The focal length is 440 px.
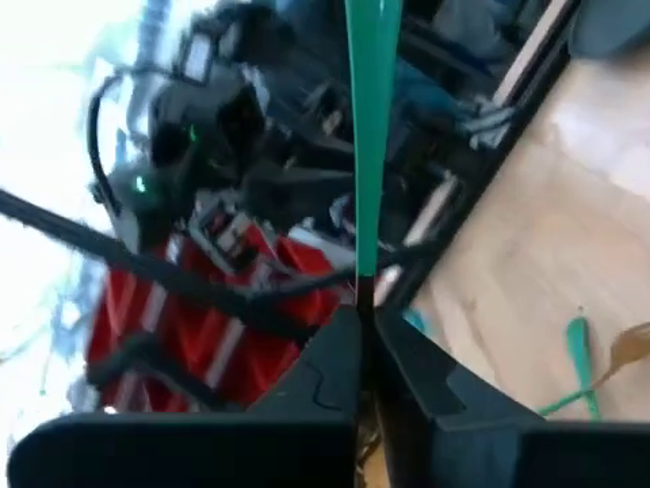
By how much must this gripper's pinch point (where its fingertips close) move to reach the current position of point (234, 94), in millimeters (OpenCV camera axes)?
(-79, -133, 223)

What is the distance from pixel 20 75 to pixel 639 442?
374.9 centimetres

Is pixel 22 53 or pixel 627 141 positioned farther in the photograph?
pixel 22 53

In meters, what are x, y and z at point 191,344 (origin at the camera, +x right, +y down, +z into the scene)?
(-0.545, 0.412, 1.781)

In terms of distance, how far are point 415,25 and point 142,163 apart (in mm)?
2306

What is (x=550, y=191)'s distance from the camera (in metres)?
0.451

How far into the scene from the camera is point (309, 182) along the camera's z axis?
314 millimetres

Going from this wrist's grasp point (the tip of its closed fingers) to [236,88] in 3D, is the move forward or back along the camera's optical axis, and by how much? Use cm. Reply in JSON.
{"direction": "forward", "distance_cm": 22.5}

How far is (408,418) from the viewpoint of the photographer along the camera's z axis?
0.072m

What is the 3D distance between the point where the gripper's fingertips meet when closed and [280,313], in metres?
0.605

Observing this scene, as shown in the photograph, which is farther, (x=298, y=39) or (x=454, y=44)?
(x=454, y=44)

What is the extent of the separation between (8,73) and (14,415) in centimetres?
242.0

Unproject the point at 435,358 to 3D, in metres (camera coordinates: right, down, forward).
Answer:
(0.019, 0.020, 0.076)

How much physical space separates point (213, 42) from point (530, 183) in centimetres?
36.6

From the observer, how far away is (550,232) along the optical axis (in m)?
0.422

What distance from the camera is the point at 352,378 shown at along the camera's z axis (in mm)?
68

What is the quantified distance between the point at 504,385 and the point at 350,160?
0.244 meters

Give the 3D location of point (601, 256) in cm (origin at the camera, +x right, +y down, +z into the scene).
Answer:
(21.8, 1.0, 34.4)

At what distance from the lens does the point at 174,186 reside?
34.5 centimetres

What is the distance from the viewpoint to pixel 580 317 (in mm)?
335

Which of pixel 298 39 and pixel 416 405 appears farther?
pixel 298 39

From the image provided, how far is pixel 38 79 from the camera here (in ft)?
9.750

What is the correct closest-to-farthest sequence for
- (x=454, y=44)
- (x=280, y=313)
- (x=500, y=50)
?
(x=280, y=313)
(x=500, y=50)
(x=454, y=44)

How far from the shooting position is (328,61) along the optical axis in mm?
382

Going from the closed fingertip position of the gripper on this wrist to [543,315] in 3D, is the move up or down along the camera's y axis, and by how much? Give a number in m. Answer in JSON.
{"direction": "down", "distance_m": 0.043}

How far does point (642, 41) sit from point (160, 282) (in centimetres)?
65.9

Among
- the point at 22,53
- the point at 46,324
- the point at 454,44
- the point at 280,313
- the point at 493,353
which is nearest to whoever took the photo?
the point at 493,353
